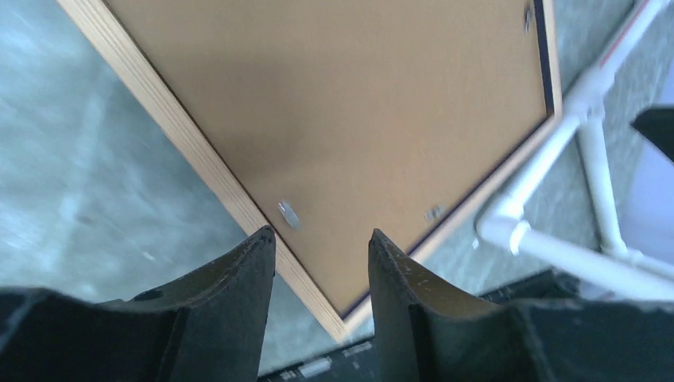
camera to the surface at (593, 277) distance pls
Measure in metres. 0.287 m.
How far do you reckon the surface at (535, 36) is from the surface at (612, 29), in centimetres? 17.6 cm.
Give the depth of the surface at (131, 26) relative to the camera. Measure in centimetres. 16.4 cm.
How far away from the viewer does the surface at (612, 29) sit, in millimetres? 417 mm.
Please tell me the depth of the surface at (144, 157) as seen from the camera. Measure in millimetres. 187 mm.
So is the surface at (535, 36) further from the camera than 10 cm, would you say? Yes.
